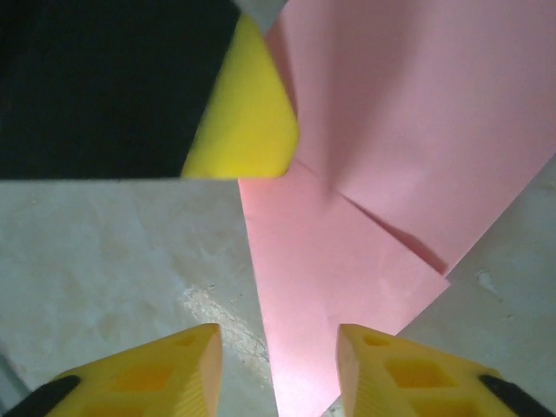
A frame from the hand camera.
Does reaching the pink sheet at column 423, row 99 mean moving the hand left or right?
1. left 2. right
2. right

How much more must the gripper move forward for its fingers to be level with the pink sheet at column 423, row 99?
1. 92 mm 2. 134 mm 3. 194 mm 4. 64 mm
1. 92 mm

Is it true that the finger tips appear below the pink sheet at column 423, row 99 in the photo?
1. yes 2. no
1. yes

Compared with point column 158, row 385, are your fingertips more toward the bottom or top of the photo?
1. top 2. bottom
1. top

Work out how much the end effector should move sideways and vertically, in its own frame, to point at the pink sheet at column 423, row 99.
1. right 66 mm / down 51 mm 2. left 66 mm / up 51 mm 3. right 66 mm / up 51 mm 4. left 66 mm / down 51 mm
3. right 66 mm / up 51 mm

